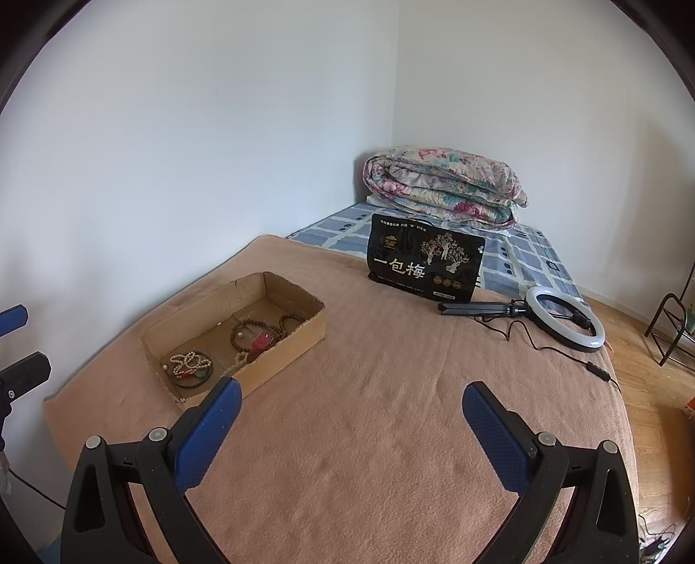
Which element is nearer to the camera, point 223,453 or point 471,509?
point 471,509

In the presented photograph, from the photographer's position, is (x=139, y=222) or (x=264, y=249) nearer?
(x=139, y=222)

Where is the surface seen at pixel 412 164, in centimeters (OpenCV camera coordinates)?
(26.9, -59.2, 102.2)

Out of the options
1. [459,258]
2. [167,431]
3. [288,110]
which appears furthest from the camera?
[288,110]

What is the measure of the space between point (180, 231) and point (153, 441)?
56.2cm

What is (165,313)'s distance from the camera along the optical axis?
444 millimetres

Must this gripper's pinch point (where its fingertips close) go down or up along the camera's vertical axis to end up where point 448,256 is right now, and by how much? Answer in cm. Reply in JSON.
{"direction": "up", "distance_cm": 12.4}

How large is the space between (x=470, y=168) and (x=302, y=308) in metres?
0.942

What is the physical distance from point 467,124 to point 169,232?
5.118 feet

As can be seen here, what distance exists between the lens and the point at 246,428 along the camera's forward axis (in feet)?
0.938

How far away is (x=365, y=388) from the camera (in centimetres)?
35.2

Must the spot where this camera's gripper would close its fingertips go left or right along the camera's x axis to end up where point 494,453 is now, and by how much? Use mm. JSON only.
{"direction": "right", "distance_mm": 51}

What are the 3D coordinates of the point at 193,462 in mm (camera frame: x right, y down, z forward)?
(-50, 51, 63)

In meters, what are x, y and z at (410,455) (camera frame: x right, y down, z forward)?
(0.071, 0.181, 0.270)

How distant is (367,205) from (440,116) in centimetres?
77.3

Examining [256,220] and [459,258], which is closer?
[459,258]

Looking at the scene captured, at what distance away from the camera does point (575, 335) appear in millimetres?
413

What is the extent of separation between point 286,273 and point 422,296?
0.310 meters

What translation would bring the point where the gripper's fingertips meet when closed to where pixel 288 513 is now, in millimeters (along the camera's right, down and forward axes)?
(-64, 182, 76)

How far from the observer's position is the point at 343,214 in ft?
3.555

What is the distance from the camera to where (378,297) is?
0.543 metres

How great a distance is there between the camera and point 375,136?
122.9 cm

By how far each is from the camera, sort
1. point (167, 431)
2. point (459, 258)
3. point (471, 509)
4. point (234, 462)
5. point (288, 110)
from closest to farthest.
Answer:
point (167, 431) → point (471, 509) → point (234, 462) → point (459, 258) → point (288, 110)

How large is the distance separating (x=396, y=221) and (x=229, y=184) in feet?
1.359

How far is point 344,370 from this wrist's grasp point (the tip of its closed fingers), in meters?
0.258

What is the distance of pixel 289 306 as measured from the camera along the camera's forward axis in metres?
0.466

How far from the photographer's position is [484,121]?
1132mm
